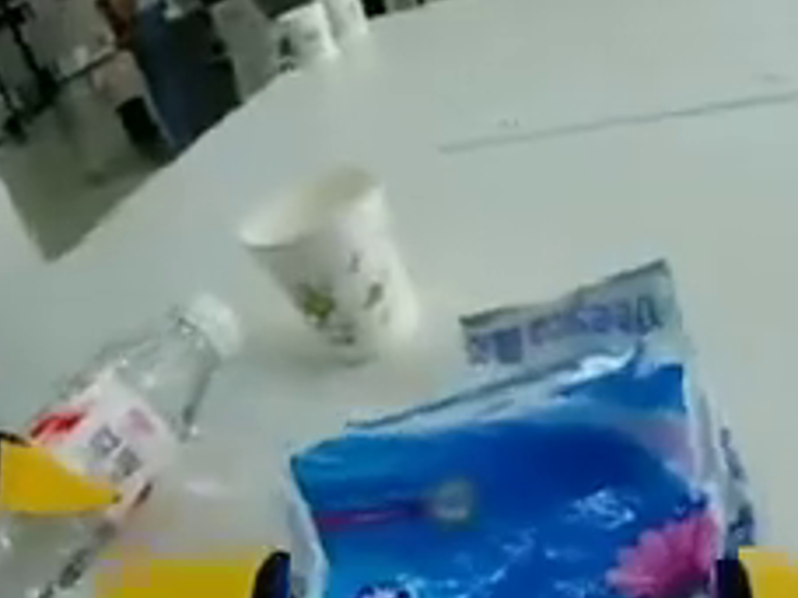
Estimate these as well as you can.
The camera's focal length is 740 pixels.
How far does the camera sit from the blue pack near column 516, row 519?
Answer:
~221 mm
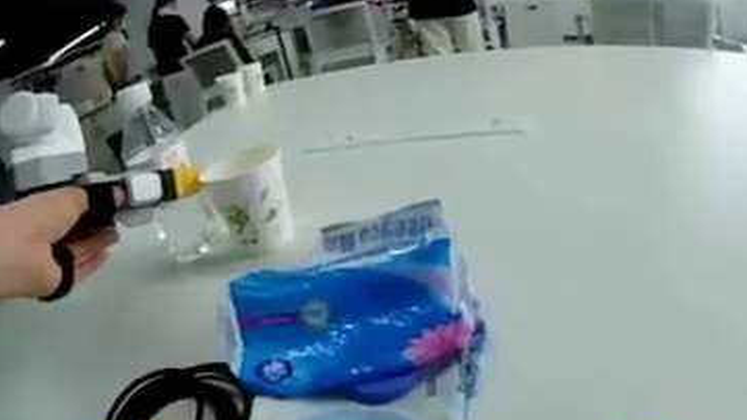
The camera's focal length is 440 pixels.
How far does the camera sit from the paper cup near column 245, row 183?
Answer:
~334 mm
